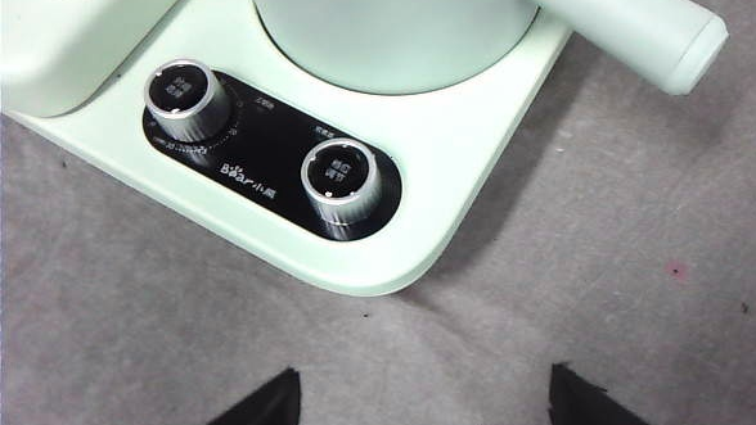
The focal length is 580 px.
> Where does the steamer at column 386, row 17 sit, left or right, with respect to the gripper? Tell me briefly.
Looks like left.
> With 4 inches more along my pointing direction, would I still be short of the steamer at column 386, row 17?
yes
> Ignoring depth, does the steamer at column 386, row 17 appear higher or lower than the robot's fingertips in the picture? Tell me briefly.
The steamer at column 386, row 17 is higher in the picture.
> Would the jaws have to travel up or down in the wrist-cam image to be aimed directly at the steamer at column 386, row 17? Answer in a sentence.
I'd say up.
